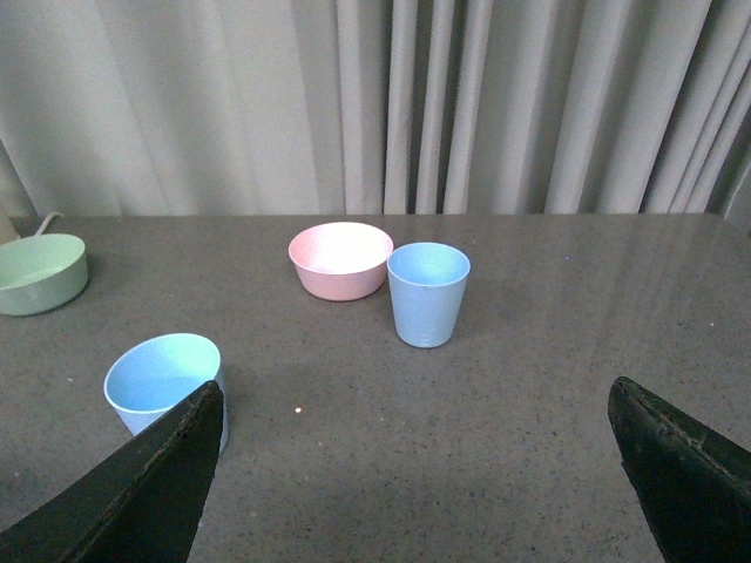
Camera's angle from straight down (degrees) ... 57
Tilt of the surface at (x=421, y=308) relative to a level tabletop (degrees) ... 82
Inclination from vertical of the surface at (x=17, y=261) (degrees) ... 31
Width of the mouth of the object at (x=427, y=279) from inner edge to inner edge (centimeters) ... 7
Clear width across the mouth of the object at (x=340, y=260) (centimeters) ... 12
